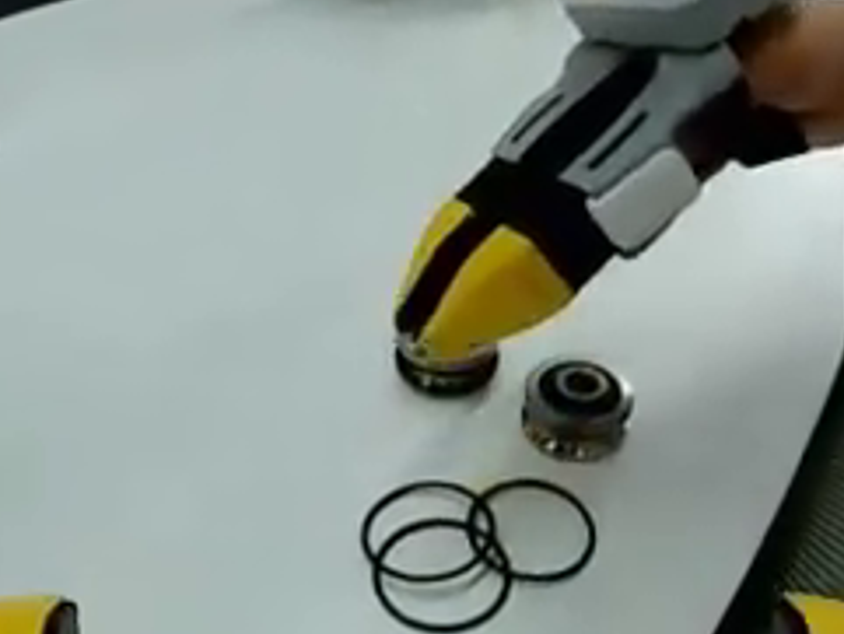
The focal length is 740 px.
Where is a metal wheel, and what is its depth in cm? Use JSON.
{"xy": [576, 404], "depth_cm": 26.2}
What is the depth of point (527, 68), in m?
0.659
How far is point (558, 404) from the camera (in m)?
0.262
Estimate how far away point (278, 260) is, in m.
0.377
